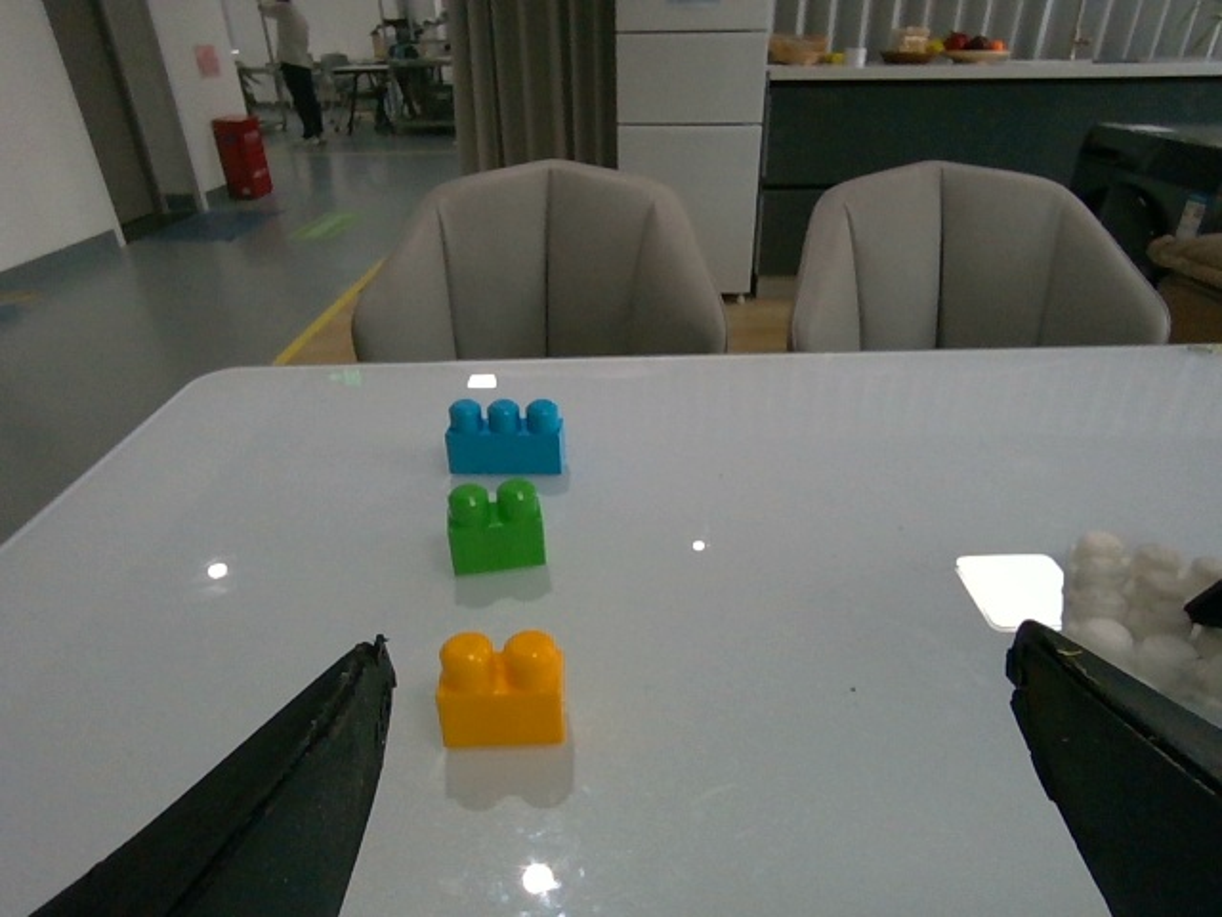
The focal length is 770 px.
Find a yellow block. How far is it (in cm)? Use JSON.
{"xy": [503, 688], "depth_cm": 37.8}
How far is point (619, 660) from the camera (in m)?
0.455
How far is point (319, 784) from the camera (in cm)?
7.9
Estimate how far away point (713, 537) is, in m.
0.565
